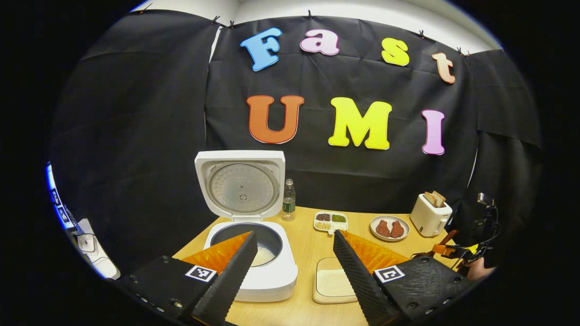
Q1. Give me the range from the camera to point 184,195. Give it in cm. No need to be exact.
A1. 80

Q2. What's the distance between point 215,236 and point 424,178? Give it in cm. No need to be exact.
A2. 103

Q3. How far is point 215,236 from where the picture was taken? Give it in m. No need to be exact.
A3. 0.38

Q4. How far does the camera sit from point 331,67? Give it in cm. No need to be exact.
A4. 73

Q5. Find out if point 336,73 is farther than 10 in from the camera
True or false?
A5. True.

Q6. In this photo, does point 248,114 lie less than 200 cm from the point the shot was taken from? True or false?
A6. True.

